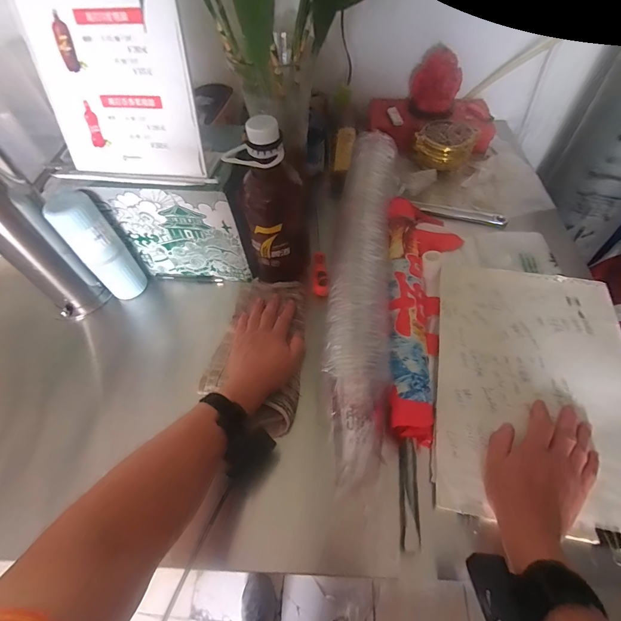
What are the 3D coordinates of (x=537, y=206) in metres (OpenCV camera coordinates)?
(0.459, -0.211, 0.702)

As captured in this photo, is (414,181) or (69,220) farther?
(414,181)

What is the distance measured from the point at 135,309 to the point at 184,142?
1.131ft

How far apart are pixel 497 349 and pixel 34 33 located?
0.726 meters

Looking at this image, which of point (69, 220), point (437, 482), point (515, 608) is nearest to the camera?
point (515, 608)

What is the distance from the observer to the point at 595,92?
0.748 meters

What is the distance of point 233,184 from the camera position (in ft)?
1.639

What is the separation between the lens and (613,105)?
70.8 cm

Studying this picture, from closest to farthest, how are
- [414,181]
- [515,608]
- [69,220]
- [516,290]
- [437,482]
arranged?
1. [515,608]
2. [437,482]
3. [69,220]
4. [516,290]
5. [414,181]

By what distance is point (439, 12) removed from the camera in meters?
0.733

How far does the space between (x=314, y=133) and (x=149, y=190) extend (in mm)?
339

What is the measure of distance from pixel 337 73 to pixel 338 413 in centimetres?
78.4

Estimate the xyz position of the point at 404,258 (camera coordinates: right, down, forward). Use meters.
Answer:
(0.160, -0.088, 0.592)

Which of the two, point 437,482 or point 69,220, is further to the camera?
point 69,220

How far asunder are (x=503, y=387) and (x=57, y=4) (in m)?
0.728

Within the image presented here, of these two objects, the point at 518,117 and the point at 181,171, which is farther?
the point at 518,117

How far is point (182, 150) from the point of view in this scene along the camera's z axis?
48.2 cm

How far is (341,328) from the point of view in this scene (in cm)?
48.2

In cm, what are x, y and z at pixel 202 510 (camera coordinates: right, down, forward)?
(-12.2, 22.4, 39.0)

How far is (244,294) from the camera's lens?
61.2 cm

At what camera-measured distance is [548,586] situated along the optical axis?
30.4 centimetres

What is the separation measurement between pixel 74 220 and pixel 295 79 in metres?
0.375

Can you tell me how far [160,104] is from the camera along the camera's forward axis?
45.3 cm
